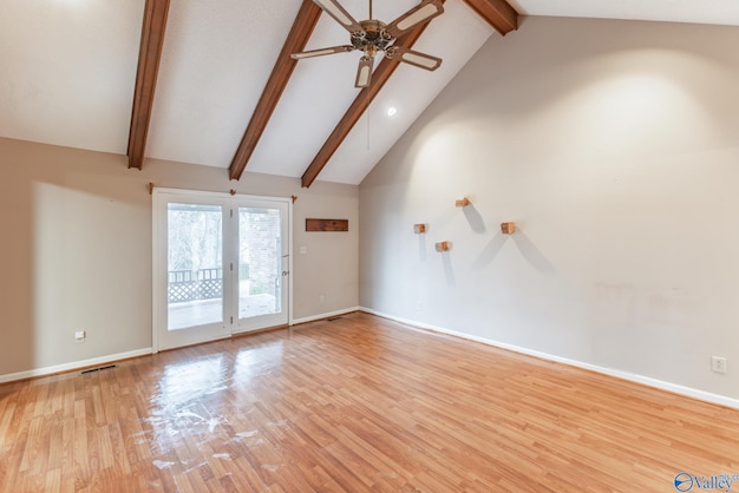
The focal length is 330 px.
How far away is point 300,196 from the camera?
18.9 feet

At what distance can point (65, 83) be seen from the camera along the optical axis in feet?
10.5

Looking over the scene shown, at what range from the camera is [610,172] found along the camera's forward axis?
3497mm

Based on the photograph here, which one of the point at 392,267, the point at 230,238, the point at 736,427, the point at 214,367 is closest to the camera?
the point at 736,427

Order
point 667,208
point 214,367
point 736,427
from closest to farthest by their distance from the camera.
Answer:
point 736,427, point 667,208, point 214,367

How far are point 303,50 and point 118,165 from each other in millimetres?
2669

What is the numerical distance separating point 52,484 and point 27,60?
136 inches

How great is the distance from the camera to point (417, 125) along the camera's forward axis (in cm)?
541

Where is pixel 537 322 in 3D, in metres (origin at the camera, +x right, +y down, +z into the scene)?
(2.09, 0.95, 4.05)

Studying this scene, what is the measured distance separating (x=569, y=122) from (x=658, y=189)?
3.80 ft

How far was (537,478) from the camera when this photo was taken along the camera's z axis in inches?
81.1

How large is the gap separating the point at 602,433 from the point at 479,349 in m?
1.87

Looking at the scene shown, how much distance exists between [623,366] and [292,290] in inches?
181

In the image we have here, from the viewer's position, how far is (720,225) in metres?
2.92

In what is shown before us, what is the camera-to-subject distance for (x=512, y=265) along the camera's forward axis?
425cm

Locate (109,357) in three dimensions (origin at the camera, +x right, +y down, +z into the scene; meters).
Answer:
(-3.16, 1.36, 3.97)

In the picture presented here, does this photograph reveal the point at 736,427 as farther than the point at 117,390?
No

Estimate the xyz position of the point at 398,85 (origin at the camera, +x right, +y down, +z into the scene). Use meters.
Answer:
(0.41, -2.29, 4.65)

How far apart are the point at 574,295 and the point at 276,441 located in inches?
135

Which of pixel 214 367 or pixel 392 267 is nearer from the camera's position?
pixel 214 367

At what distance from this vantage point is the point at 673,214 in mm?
3143

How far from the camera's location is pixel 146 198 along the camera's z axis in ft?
13.8

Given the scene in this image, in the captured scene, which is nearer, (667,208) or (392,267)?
(667,208)
